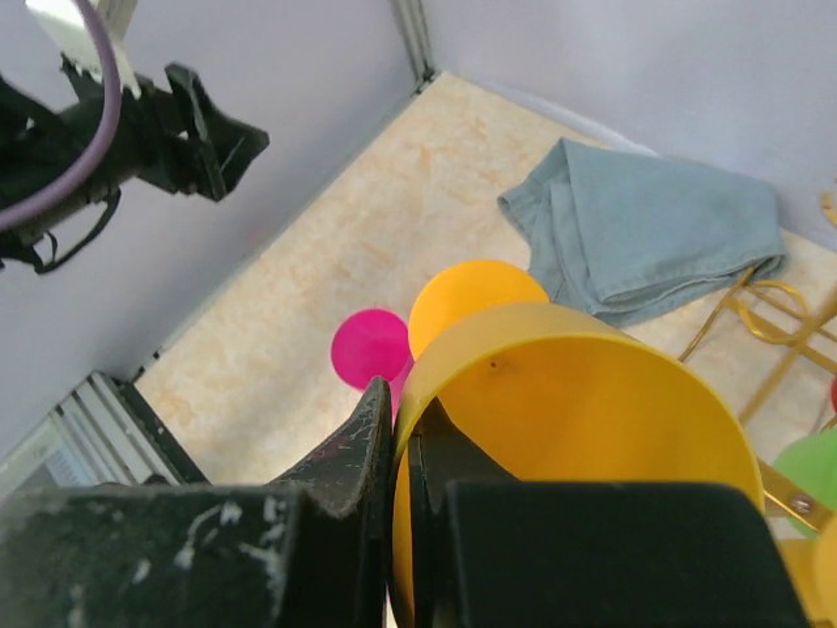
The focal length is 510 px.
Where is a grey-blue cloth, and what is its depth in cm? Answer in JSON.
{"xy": [632, 234], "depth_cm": 62.3}
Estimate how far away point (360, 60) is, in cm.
80.8
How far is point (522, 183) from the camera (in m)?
0.713
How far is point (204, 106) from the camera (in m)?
0.352
